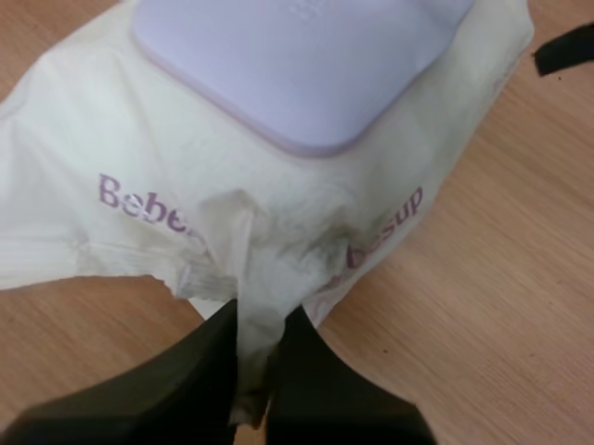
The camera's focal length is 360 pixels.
Depth estimate for the lid at pixel (x=297, y=65), please.
Answer:
About 0.089 metres from the camera.
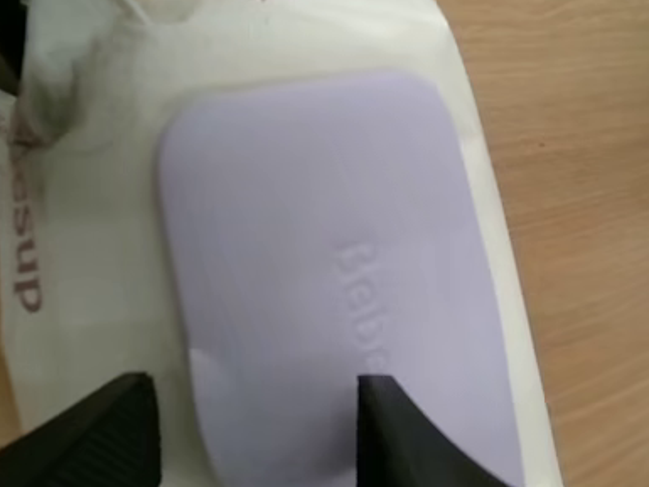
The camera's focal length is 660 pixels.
Depth estimate for the lilac lid at pixel (x=314, y=267), please.
Answer:
About 0.124 metres from the camera.
